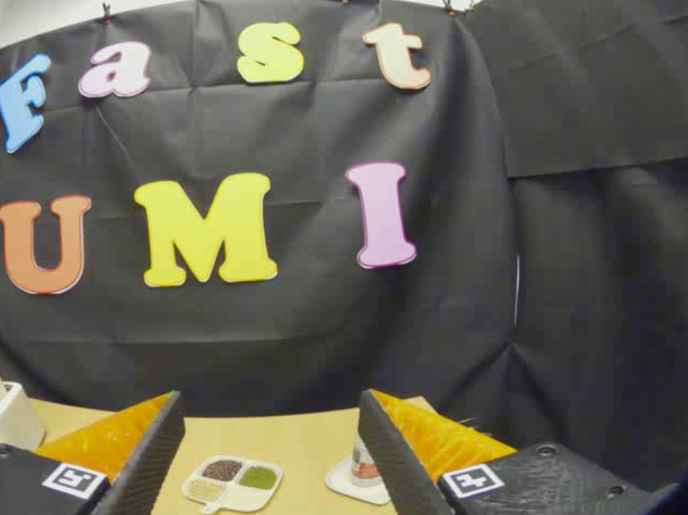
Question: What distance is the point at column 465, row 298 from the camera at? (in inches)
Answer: Approx. 37.3 in.

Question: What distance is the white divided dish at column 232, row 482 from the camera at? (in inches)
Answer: Approx. 18.6 in.

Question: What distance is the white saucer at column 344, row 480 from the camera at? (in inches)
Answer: Approx. 20.0 in.

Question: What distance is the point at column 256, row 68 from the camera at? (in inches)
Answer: Approx. 30.9 in.

